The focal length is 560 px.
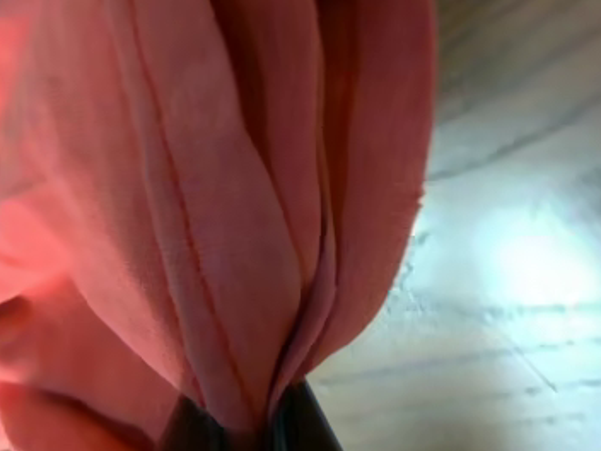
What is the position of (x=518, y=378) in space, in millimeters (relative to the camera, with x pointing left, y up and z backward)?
(-77, -54, -207)

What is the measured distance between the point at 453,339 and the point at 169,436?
0.500 ft

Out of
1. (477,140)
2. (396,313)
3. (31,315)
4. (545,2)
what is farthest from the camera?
(31,315)

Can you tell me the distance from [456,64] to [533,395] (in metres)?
0.126

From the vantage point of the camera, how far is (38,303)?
0.781 feet

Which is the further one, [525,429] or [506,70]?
[525,429]

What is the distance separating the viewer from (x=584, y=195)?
166mm

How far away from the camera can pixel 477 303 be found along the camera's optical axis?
19.3cm

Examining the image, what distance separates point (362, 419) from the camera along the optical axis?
9.31 inches

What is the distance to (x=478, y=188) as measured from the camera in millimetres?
171

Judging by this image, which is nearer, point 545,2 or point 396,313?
point 545,2

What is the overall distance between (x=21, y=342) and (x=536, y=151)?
22.5 centimetres

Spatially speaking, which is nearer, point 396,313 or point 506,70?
point 506,70

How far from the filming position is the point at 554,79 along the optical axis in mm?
151

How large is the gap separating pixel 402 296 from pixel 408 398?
51mm

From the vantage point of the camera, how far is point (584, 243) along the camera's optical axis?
6.83 inches

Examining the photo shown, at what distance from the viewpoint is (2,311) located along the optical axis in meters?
0.248

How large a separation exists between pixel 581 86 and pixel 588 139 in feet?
0.050

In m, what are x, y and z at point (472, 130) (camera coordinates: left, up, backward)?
(-0.048, 0.027, -0.162)

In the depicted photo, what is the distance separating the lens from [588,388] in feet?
0.663

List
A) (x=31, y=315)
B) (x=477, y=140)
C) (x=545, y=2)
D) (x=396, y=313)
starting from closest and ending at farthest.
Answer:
(x=545, y=2), (x=477, y=140), (x=396, y=313), (x=31, y=315)

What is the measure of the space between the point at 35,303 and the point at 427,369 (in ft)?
0.556

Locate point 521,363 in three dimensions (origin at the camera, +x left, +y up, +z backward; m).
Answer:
(-0.077, -0.048, -0.203)
